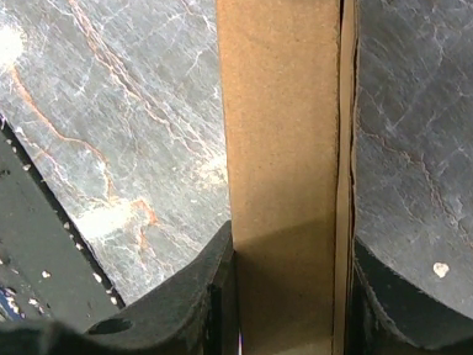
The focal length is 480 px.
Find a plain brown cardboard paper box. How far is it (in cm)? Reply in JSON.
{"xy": [288, 41], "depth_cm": 9.2}
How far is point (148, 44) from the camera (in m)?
0.189
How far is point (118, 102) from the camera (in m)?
0.200
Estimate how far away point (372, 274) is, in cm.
9.9
